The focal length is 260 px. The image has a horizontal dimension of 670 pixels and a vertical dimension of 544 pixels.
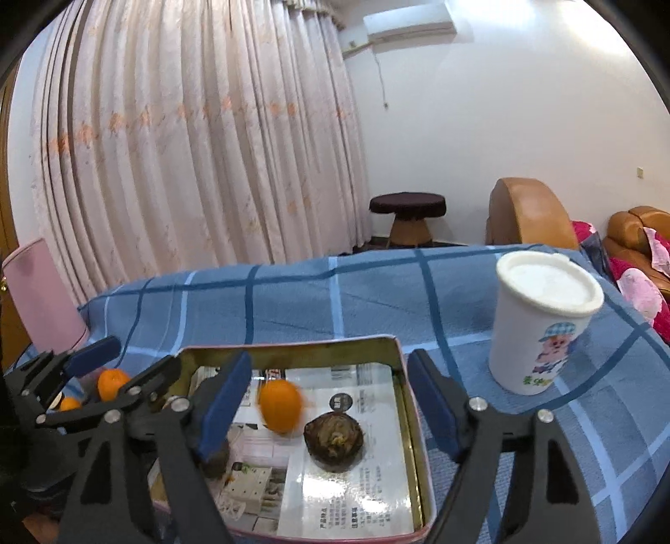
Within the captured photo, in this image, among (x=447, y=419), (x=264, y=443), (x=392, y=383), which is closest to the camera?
(x=447, y=419)

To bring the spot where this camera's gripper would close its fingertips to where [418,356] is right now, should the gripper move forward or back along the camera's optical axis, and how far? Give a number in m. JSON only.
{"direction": "back", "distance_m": 0.025}

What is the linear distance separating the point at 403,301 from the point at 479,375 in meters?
0.111

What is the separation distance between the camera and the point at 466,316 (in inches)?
9.47

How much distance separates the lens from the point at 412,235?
1.908 m

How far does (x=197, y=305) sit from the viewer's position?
0.312m

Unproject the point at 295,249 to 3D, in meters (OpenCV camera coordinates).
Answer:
(-0.217, -0.253, 1.737)

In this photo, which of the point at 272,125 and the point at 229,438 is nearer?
the point at 229,438

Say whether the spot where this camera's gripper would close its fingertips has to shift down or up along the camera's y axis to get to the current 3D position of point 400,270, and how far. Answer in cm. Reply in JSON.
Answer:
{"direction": "up", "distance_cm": 5.4}

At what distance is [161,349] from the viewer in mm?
282

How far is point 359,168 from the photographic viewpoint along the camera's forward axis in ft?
7.247

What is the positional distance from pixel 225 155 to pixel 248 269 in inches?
45.31

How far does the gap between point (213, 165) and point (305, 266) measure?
1167mm

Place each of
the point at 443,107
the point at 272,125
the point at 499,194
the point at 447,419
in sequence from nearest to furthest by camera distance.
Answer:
the point at 447,419, the point at 499,194, the point at 272,125, the point at 443,107

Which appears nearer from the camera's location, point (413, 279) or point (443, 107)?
point (413, 279)

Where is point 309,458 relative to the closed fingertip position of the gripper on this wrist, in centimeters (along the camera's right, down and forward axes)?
(-1.4, 8.5, 2.2)

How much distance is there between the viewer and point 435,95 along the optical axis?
1.629 m

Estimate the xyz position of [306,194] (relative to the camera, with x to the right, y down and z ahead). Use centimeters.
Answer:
(-14.9, -65.7, 175.3)

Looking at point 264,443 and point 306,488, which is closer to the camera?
point 306,488

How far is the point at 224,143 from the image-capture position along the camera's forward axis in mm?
1121

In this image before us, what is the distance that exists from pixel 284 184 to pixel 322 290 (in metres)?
1.456

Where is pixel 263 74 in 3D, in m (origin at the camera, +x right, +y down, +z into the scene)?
(-0.403, -1.341, 1.168)

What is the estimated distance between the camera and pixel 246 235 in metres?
1.368

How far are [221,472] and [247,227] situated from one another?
52.85 inches

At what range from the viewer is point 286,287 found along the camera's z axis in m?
0.298

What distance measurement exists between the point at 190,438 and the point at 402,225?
202.6cm

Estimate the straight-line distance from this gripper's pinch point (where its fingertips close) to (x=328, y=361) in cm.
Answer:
9.0
